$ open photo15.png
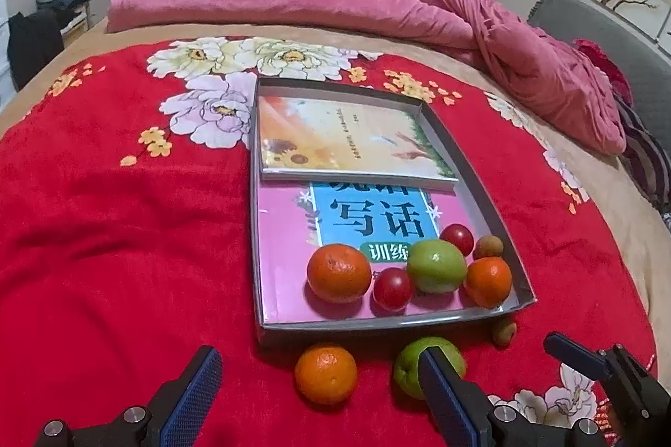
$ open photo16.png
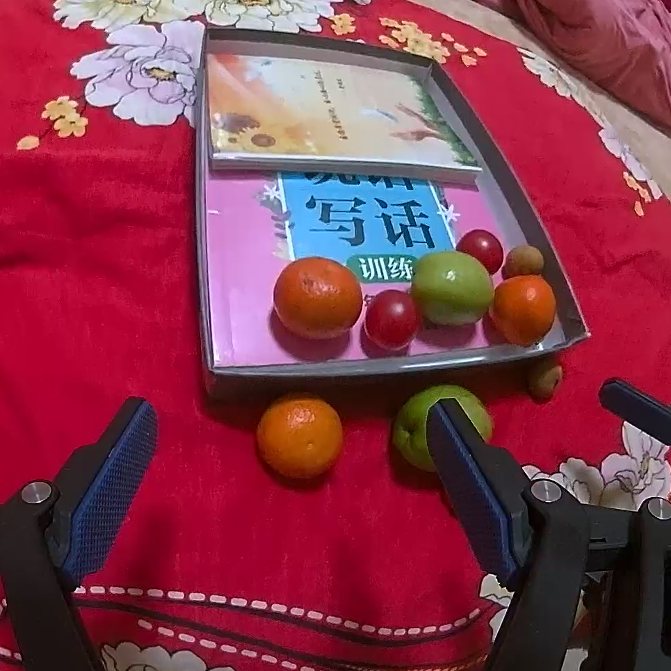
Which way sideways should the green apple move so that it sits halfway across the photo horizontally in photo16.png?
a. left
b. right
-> a
